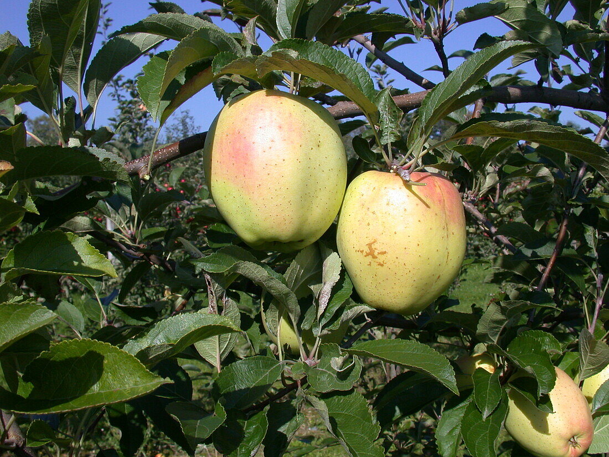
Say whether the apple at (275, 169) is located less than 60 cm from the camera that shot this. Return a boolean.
True
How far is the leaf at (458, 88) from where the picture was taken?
Approximately 35.5 cm.
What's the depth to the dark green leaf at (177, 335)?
Roughly 34.2 cm from the viewpoint.
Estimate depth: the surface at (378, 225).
That's 37.5 cm.
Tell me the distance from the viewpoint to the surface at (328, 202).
About 39.0 cm from the camera.
